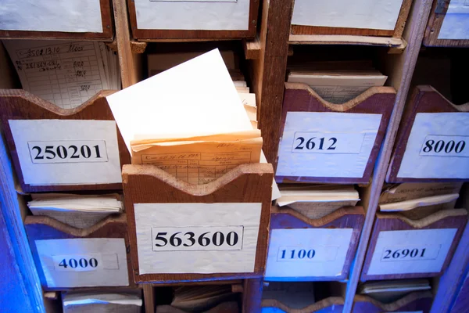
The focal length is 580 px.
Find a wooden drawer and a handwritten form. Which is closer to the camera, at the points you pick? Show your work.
Wooden drawer: pixel (198, 224), depth: about 65.4 cm
Handwritten form: pixel (64, 70), depth: about 75.0 cm
Comparison: 65.4 < 75.0
Answer: wooden drawer
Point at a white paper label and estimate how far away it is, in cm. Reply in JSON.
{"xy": [196, 236], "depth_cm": 66.6}
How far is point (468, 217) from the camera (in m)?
0.851
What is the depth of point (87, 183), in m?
0.767
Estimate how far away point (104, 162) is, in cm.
74.8
